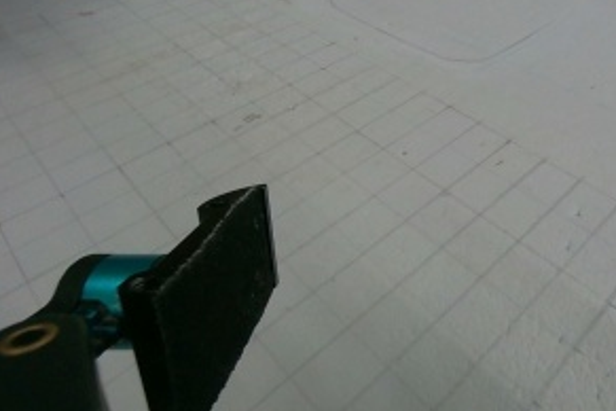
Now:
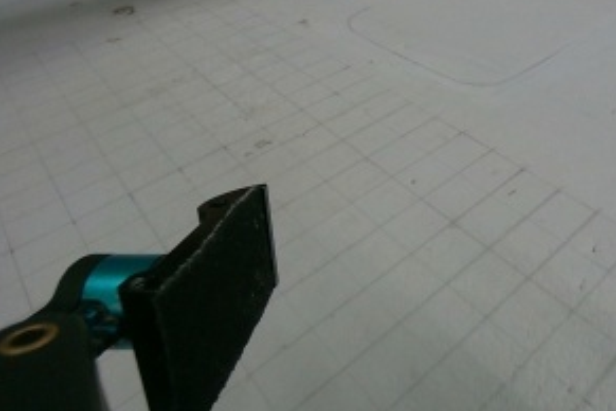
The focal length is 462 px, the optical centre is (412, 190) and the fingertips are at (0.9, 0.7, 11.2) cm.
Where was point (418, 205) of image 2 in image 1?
[410, 175]
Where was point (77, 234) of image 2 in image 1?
[66, 206]
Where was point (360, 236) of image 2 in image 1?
[357, 204]
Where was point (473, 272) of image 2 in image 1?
[465, 236]
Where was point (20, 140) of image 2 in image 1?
out of view
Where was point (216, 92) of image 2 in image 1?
[200, 66]
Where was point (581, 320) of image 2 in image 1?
[569, 277]
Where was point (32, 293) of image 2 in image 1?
[25, 264]
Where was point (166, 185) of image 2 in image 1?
[155, 158]
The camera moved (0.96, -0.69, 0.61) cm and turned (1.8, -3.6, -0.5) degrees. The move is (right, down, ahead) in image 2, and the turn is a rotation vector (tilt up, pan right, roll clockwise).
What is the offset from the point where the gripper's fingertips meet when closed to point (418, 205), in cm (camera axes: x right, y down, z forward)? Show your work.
In image 1: (410, 175)
Lens distortion: small
Corrected for the turn = (410, 175) rotated by (-1.8, 3.6, 0.5) degrees = (439, 190)
Disparity in x = 439 − 418 = 21 px
Pixels from centre = 439 − 412 = 27 px
Depth = (focal length × move right − pixels from centre × move ahead) ÷ disparity = (462 × 0.96 − 27 × 0.61) ÷ 21 = (443.52 − 16.47) ÷ 21 = 427.05 ÷ 21 = 20.3 cm
Right of the camera = (x − centre x) × depth ÷ focal length = (418 − 412) × 20.3 ÷ 462 = 0.3 cm
Down from the camera = (y − centre y) × depth ÷ focal length = (205 − 190) × 20.3 ÷ 462 = 0.7 cm
From the fingertips = (right, down, depth) − fingertips = (0.3, 0.7, 20.3) − (0.9, 0.7, 11.2) = (-0.6, 0.0, 9.1) cm
Between the fingers? no
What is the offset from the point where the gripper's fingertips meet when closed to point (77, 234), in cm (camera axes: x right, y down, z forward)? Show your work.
In image 1: (66, 206)
Lens distortion: small
Corrected for the turn = (66, 206) rotated by (-1.8, 3.6, 0.5) degrees = (109, 217)
Disparity in x = 109 − 77 = 32 px
Pixels from centre = 109 − 412 = -303 px
Depth = (focal length × move right − pixels from centre × move ahead) ÷ disparity = (462 × 0.96 − (-303) × 0.61) ÷ 32 = (443.52 − (-184.83)) ÷ 32 = 628.35 ÷ 32 = 19.6 cm
Right of the camera = (x − centre x) × depth ÷ focal length = (77 − 412) × 19.6 ÷ 462 = -14.2 cm
Down from the camera = (y − centre y) × depth ÷ focal length = (234 − 190) × 19.6 ÷ 462 = 1.9 cm
From the fingertips = (right, down, depth) − fingertips = (-14.2, 1.9, 19.6) − (0.9, 0.7, 11.2) = (-15.1, 1.2, 8.4) cm
Between the fingers? no
